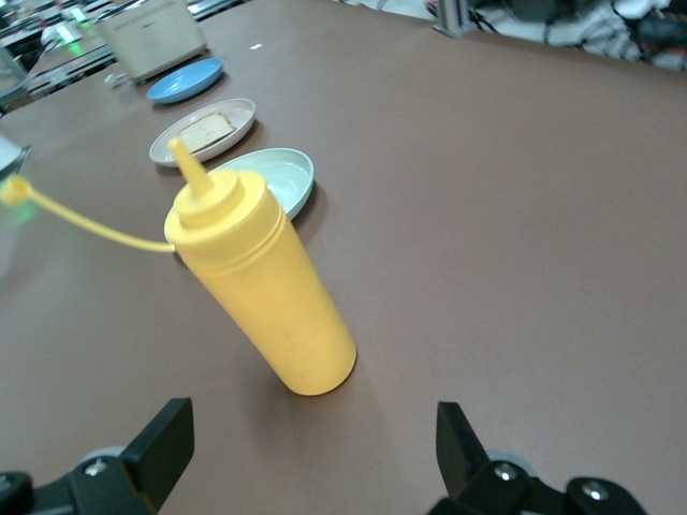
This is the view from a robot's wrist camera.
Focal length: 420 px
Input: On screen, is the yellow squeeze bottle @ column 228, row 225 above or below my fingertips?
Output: above
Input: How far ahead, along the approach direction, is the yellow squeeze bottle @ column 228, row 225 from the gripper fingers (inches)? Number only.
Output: 1.9
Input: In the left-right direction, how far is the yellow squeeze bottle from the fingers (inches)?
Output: 1.8 left
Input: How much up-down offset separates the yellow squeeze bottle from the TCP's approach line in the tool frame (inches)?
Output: 2.8 up
